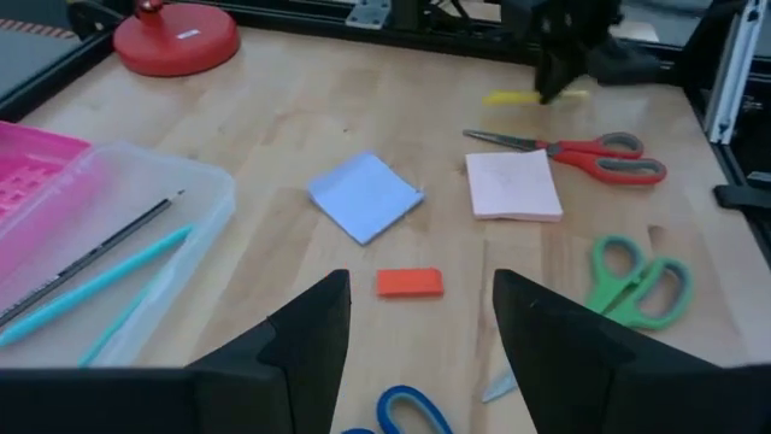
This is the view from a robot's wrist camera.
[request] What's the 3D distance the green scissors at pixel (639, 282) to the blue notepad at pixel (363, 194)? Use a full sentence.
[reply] The green scissors at pixel (639, 282) and the blue notepad at pixel (363, 194) are 231 mm apart.
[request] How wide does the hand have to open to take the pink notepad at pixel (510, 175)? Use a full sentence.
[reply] The breadth of the pink notepad at pixel (510, 175) is about 73 mm.
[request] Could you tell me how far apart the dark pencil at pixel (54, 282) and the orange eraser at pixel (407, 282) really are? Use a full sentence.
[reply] Between the dark pencil at pixel (54, 282) and the orange eraser at pixel (407, 282), the distance is 254 mm.
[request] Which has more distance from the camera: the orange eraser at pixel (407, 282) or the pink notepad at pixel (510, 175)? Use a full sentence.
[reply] Comparing the pink notepad at pixel (510, 175) with the orange eraser at pixel (407, 282), the object at greater depth is the pink notepad.
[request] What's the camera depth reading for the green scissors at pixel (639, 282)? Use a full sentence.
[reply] From where the picture was taken, the green scissors at pixel (639, 282) are about 295 mm away.
